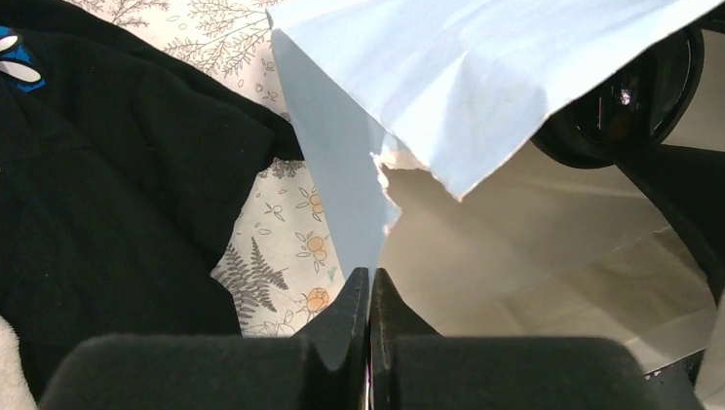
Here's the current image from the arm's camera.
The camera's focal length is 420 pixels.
A straight line from the surface at 159,63 to the surface at 687,50 would be 34.5cm long.
A straight line from the surface at 3,44 to the surface at 70,208 would be 12.0cm long.
A straight line from the surface at 109,32 to the surface at 105,321 would be 21.7cm long.
From the lens, the surface at 159,63 is about 33.9cm away.
Seen from the camera, the surface at 105,321 lies at a depth of 28.6cm.
In terms of distance to the camera, between the surface at 109,32 and the surface at 687,50 the larger belongs to the surface at 109,32.
From the viewpoint of this photo, the surface at 70,208 is 27.8cm away.
